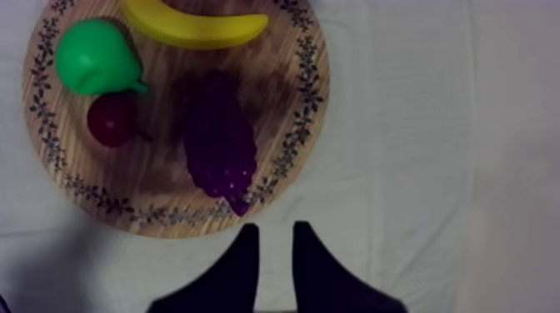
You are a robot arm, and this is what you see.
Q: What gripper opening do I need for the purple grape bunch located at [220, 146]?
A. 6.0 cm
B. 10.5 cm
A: A
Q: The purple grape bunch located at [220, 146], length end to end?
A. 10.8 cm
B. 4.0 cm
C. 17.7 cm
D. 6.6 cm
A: A
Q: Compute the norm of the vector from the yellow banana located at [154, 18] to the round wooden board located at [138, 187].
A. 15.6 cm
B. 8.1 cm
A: A
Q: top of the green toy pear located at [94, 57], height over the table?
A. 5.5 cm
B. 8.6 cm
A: A
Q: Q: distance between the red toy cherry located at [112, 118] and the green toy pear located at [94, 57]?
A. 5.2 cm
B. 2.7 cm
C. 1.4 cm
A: A
